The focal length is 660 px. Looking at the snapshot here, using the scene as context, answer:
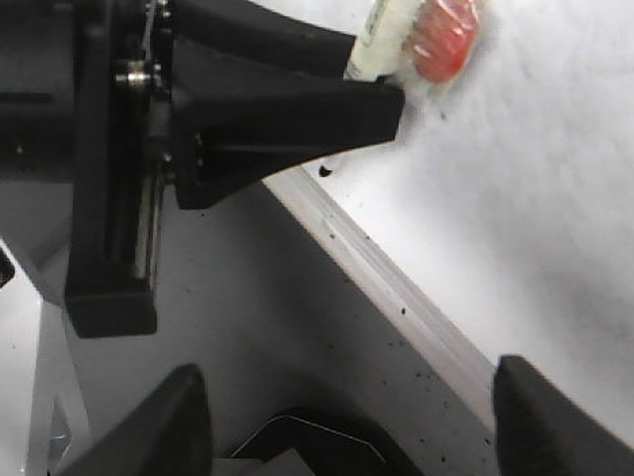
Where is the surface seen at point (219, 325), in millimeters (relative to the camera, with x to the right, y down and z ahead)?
(-154, 138, 1059)

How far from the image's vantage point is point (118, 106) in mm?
178

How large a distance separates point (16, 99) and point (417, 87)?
4.98 inches

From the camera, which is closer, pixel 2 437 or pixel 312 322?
pixel 2 437

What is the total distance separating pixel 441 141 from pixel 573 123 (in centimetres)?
5.0

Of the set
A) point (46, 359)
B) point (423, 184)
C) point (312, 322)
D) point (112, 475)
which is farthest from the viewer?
point (312, 322)

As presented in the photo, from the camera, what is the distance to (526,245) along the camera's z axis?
0.704ft

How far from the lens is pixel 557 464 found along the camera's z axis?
81 mm

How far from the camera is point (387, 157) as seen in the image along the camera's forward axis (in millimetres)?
251

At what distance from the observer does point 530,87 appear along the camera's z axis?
0.650 feet

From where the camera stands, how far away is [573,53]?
0.185m

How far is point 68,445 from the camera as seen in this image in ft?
1.485

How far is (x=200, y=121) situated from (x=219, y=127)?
0.79 inches

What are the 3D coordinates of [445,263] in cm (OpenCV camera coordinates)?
(4.8, 0.9, 24.3)

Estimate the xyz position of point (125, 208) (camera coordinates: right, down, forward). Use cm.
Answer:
(-5.0, -0.8, 17.5)

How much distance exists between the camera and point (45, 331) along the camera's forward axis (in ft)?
1.406

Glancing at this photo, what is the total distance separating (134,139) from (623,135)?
13.5cm

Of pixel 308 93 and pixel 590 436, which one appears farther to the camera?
pixel 308 93

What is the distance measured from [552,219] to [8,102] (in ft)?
0.532

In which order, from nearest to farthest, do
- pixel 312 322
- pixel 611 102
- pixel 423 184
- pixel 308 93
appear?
pixel 611 102
pixel 308 93
pixel 423 184
pixel 312 322

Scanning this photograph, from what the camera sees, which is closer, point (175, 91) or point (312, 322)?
point (175, 91)

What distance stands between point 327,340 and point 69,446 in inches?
18.80

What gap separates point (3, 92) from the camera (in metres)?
0.185
